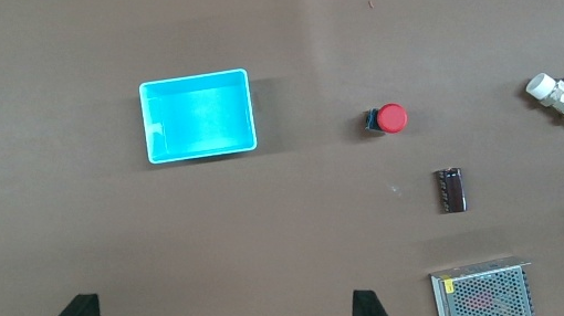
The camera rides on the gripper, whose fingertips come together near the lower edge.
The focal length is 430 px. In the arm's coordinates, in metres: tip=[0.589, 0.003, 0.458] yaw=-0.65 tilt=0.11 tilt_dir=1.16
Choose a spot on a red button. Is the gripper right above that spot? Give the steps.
Red button: pixel (390, 116)
Spot straight below the gripper: (258, 188)
Error right in the image ~ 0.175 m
Error up in the image ~ 0.098 m
Image right, in the arm's axes = (cos(yaw), sin(yaw)) = (cos(-0.65), sin(-0.65)) = (0.796, -0.605)
Image up, in the arm's axes = (-sin(yaw), cos(yaw)) = (0.605, 0.796)
Move = error right * image right + error up * image up = 0.175 * (0.796, -0.605) + 0.098 * (0.605, 0.796) = (0.199, -0.028) m
New position = tip + move = (0.589, 0.003) + (0.199, -0.028) = (0.788, -0.025) m
Length of the move = sqrt(0.199**2 + (-0.028)**2) = 0.201 m
Lined up (within 0.02 m)? 0.201 >= 0.02, so no
